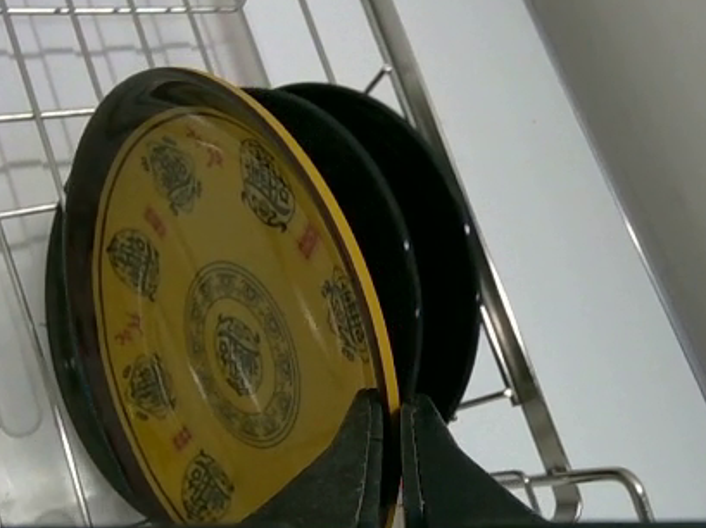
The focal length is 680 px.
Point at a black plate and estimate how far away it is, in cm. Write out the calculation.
Pixel: (430, 197)
Edge pixels: (349, 89), (472, 363)
Apparent size = sqrt((472 - 349)^2 + (363 - 89)^2) = 300 px
Actual size ≈ 10.1 cm
Depth = focal length * actual size / apparent size = 680 * 10.1 / 300 = 22.9 cm
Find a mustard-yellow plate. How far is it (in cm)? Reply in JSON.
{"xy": [230, 337], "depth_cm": 18.9}
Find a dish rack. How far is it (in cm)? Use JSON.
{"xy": [0, 7], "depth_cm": 30.3}
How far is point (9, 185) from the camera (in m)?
0.291
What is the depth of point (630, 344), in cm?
46.8
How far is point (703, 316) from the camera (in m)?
0.547
